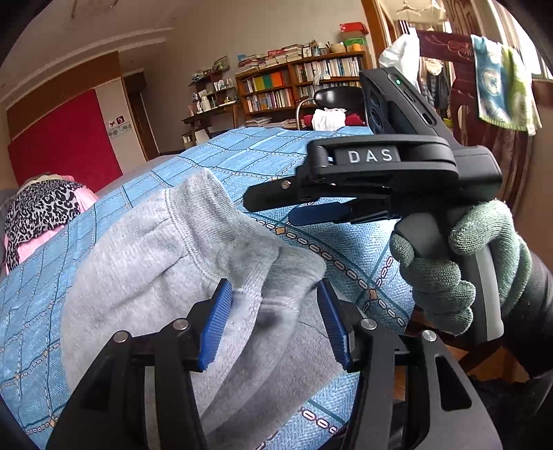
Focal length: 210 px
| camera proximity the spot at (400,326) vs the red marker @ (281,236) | not found |
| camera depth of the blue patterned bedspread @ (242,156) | 0.57 m |
